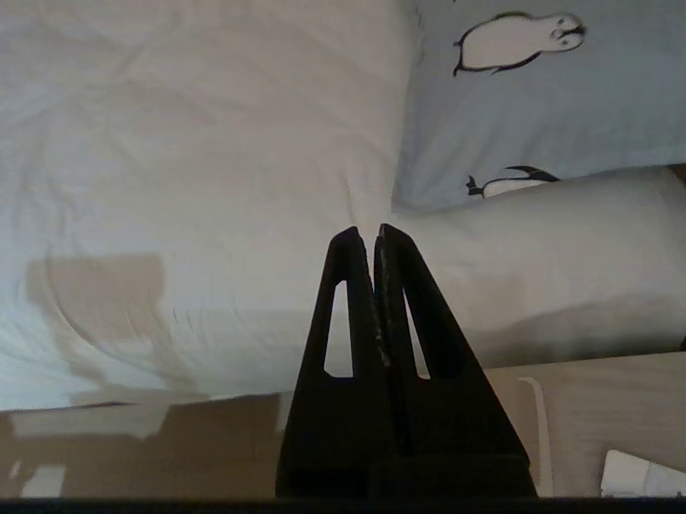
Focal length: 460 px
- Next, the distance between point (172, 228) and the penguin pillow at (594, 100). Reply in plain English. Not visible? Then just say "skip".
- Best guess: 0.423 m.
- Find the pale wooden floor. Give the pixel, then the depth in m. Not visible? Then just say "skip".
- (632, 406), 0.451 m
